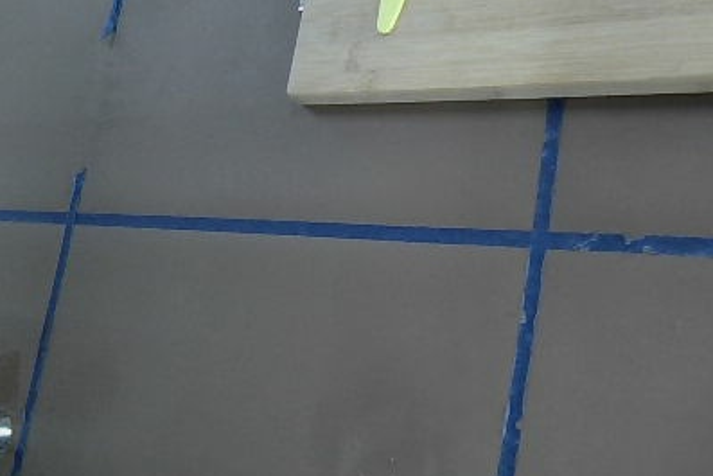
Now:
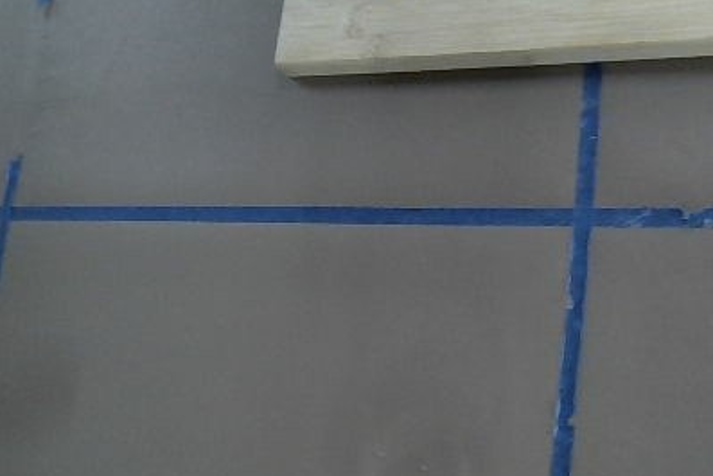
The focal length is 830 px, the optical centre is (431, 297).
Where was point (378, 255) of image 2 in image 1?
[365, 268]
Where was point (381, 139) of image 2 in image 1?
[374, 163]
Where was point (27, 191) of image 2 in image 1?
[89, 200]
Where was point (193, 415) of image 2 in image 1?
[208, 402]
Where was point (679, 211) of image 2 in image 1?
[622, 237]
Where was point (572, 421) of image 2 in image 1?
[519, 424]
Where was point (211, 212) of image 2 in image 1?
[232, 224]
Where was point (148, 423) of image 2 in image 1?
[173, 407]
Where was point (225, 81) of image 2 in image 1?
[249, 108]
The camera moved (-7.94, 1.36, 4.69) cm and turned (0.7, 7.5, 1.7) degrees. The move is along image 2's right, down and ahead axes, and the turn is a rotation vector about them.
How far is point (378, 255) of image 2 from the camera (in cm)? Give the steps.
Match in image 1: (365, 268)
Lens distortion: small
Without the rotation = (365, 268) rotated by (-0.7, -7.5, -1.7) degrees = (253, 281)
Shift in x = 253 − 378 = -125 px
Pixels from centre = 253 − 431 = -178 px
Depth = (focal length × move right − pixels from centre × move ahead) / shift = (830 × (-7.94) − (-178) × 4.69) / (-125) = (-6590.2 − (-834.82)) / (-125) = -5755.38 / (-125) = 46.0 cm
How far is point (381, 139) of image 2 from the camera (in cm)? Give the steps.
Match in image 1: (374, 163)
Lens distortion: small
Without the rotation = (374, 163) rotated by (-0.7, -7.5, -1.7) degrees = (260, 174)
Shift in x = 260 − 381 = -121 px
Pixels from centre = 260 − 431 = -171 px
Depth = (focal length × move right − pixels from centre × move ahead) / shift = (830 × (-7.94) − (-171) × 4.69) / (-121) = (-6590.2 − (-801.99)) / (-121) = -5788.21 / (-121) = 47.8 cm
